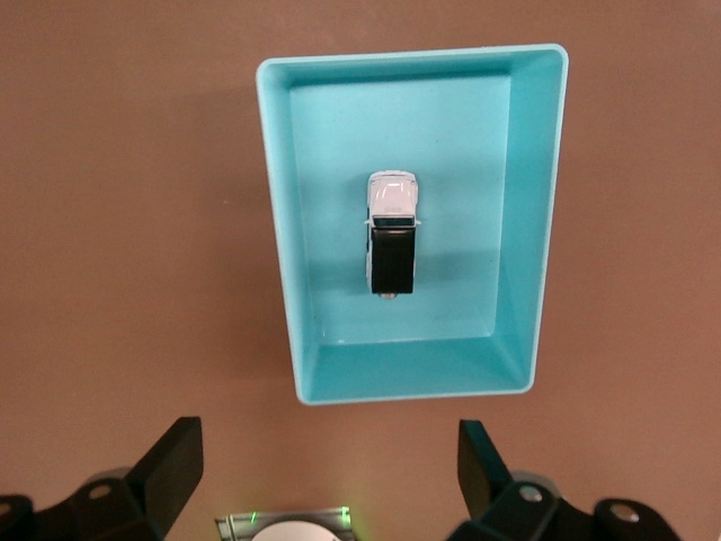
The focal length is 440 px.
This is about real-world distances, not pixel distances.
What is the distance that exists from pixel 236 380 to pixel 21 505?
44.3 centimetres

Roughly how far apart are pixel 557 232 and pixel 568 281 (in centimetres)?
6.3

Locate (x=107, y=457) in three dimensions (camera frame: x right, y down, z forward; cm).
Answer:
(-35.0, 25.3, 59.1)

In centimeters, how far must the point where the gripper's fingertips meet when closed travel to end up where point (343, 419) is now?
43.3

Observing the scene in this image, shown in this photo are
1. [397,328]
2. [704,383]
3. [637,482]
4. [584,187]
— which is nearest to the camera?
[584,187]

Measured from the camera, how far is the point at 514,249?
0.451 metres

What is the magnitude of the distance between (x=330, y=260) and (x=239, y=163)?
0.464 feet

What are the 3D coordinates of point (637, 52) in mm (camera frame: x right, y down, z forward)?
(266, -213, 419)

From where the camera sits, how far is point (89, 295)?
1.646 ft

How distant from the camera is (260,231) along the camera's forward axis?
1.566 ft

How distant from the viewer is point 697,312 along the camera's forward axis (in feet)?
1.728

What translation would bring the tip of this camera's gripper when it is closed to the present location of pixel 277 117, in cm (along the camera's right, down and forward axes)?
(-6.4, -19.4, 21.5)

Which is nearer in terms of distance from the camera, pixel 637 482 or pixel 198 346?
pixel 198 346

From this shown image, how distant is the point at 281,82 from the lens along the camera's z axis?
15.28 inches

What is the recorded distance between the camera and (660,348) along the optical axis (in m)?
0.545

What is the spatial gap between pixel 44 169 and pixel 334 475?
0.514m

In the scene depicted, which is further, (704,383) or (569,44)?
(704,383)

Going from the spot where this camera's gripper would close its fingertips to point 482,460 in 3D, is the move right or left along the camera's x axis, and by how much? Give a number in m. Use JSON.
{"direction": "right", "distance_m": 0.044}

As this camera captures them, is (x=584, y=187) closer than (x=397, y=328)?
Yes

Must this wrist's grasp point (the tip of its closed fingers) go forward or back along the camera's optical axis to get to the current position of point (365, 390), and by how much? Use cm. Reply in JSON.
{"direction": "forward", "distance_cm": 28.9}

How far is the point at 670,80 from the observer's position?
0.428 m

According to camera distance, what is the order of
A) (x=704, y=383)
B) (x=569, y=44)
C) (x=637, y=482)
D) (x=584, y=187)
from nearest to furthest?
(x=569, y=44) < (x=584, y=187) < (x=704, y=383) < (x=637, y=482)

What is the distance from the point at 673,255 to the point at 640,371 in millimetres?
159

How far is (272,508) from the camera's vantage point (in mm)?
635

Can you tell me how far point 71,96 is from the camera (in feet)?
1.388

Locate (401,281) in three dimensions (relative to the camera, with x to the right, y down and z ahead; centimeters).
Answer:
(3.8, 0.9, 43.6)

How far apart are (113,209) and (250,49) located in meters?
0.223
